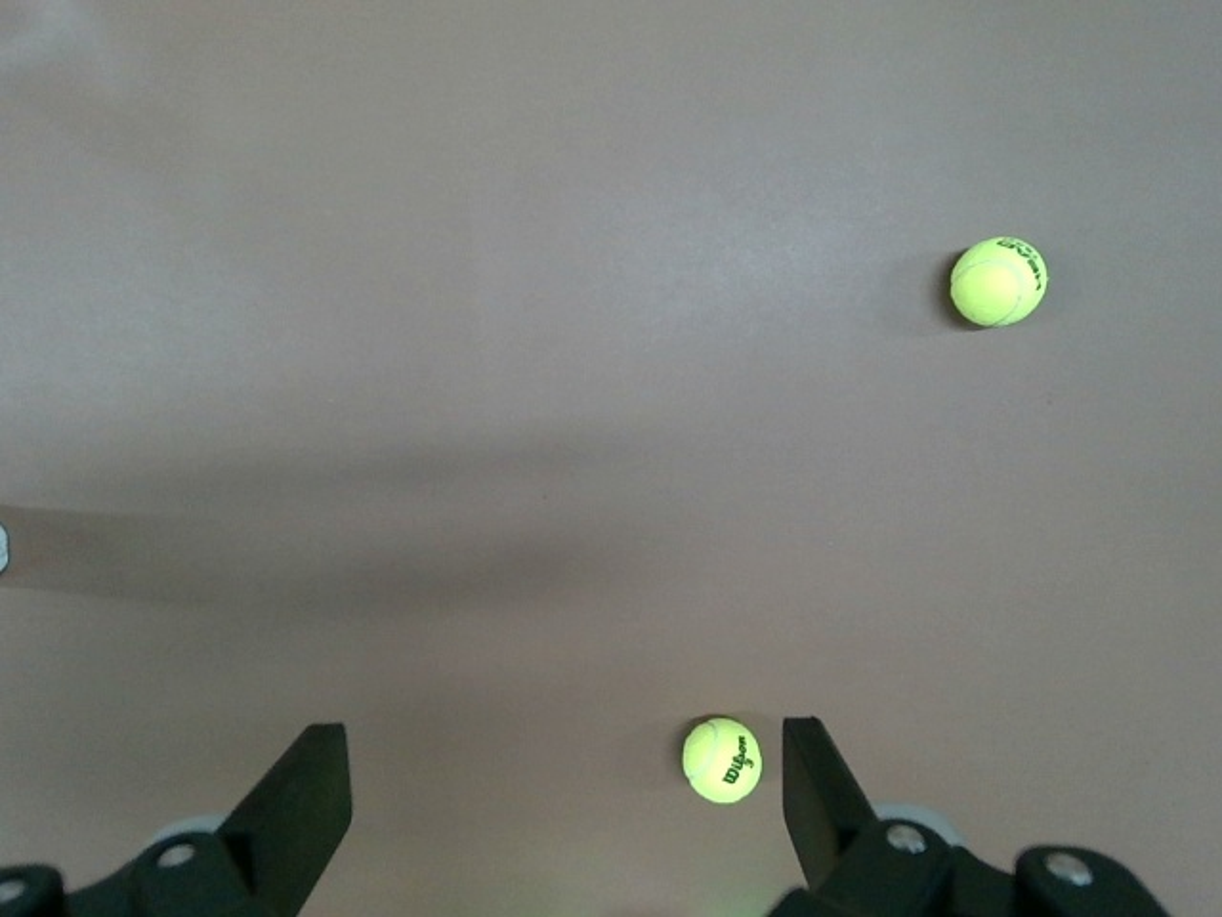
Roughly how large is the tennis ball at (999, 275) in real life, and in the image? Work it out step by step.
True span ≈ 6.4 cm
Edge pixels: (999, 237), (999, 325)
Span in pixels = 325 - 237 = 88 px
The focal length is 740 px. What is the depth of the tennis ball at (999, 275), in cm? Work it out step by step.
Distance from the camera = focal length × true span / span in pixels = 740 × 6.4 / 88 = 53.8 cm
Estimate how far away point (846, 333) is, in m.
0.603
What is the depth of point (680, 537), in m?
0.637
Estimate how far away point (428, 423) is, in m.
0.626
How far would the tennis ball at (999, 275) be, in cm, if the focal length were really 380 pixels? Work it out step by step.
Distance from the camera = focal length × true span / span in pixels = 380 × 6.4 / 88 = 27.6 cm
